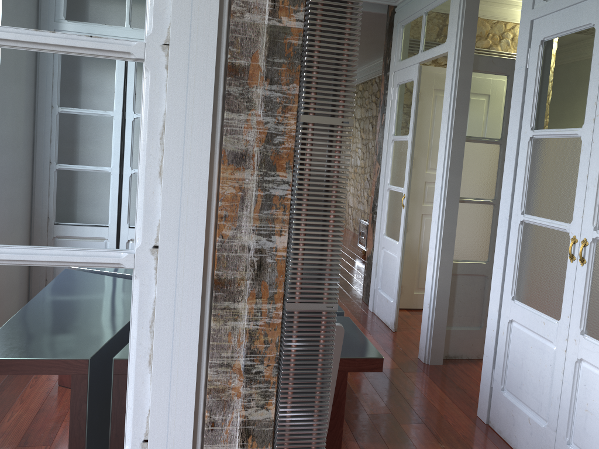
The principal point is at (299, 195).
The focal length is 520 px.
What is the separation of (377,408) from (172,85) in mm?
2478

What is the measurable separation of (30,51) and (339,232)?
0.72 meters

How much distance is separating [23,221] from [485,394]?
8.65 ft

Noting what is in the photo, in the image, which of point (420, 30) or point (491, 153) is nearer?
point (491, 153)

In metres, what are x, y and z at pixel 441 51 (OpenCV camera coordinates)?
(1.00, -1.02, 3.67)

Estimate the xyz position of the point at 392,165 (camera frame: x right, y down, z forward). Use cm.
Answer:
(81, -26, 455)

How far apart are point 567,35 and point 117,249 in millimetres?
2290

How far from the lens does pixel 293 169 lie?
1.10 m

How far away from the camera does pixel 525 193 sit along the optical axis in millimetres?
2664

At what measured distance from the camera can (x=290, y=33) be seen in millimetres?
1072

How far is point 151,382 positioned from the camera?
3.61 ft

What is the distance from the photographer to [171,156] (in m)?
1.06

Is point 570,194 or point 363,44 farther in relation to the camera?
point 363,44

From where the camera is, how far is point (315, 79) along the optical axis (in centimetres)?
107

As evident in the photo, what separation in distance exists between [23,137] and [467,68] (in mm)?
3048

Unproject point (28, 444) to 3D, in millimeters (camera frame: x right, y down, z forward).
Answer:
(-570, 525, 1092)

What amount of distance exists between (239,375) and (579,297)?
1740 mm

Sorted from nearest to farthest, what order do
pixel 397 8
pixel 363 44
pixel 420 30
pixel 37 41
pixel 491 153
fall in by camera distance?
pixel 37 41 < pixel 491 153 < pixel 420 30 < pixel 397 8 < pixel 363 44

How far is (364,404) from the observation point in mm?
2975

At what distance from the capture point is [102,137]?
1060 millimetres

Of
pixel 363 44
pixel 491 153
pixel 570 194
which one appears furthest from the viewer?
pixel 363 44

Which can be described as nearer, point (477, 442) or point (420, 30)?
point (477, 442)

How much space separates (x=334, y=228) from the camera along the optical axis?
110cm
